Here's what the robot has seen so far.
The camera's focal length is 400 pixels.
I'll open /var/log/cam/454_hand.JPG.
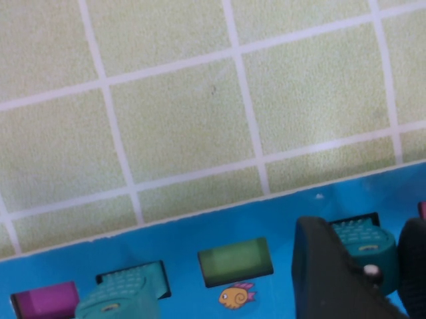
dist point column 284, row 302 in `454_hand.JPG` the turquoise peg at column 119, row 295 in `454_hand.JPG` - 5.6 centimetres.
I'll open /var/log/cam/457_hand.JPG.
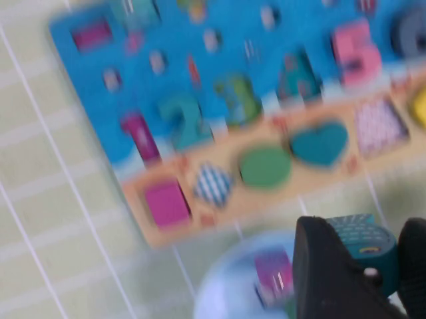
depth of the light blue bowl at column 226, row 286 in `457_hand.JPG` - 27.0 centimetres.
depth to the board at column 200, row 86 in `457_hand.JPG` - 25.5 centimetres.
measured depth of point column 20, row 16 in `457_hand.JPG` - 25.7 centimetres.
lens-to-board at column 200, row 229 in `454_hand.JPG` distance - 13.9 centimetres.
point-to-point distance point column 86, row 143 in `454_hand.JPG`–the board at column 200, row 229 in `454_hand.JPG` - 5.0 centimetres.
